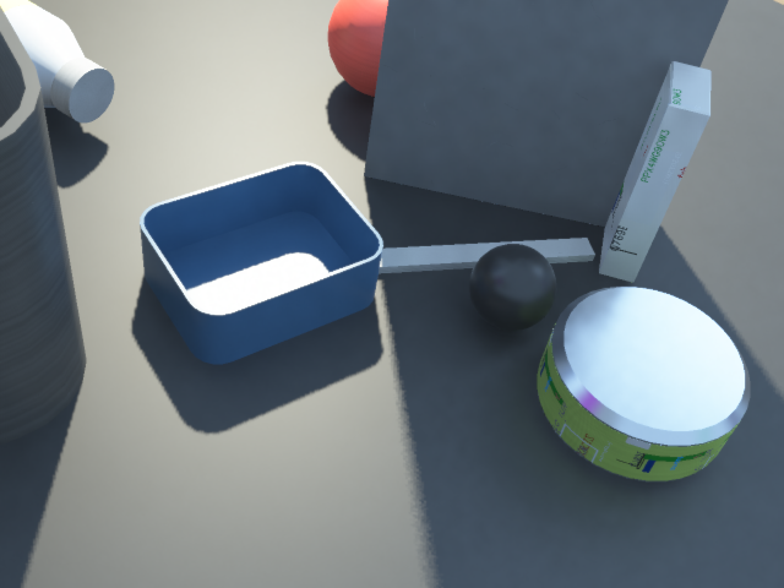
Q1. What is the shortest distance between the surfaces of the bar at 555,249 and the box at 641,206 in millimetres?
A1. 4 millimeters.

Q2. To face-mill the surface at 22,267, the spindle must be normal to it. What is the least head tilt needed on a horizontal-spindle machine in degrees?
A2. 0°.

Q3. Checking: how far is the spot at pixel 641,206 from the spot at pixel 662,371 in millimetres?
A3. 89 millimeters.

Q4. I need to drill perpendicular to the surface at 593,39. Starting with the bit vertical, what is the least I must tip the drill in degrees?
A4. 90°.

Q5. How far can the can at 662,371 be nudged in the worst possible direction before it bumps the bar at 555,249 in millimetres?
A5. 46 millimeters.

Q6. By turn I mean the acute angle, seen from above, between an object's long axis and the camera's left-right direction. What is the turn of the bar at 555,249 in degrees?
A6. 12°.

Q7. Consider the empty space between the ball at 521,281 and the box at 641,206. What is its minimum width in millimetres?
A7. 42 millimeters.

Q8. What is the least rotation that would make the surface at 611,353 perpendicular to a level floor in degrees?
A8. 90°.

